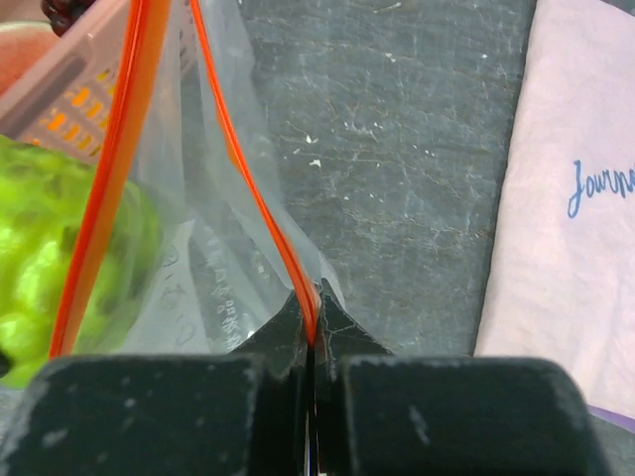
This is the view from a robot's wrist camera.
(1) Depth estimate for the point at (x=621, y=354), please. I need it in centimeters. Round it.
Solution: 40 centimeters
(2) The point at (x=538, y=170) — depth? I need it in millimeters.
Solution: 388 millimeters
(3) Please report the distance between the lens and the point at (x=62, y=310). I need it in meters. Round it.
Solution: 0.10 meters
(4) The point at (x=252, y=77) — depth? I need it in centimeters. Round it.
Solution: 38 centimeters
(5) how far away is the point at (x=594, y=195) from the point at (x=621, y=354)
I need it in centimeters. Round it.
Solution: 17 centimeters
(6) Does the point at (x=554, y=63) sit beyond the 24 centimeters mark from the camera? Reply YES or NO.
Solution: YES
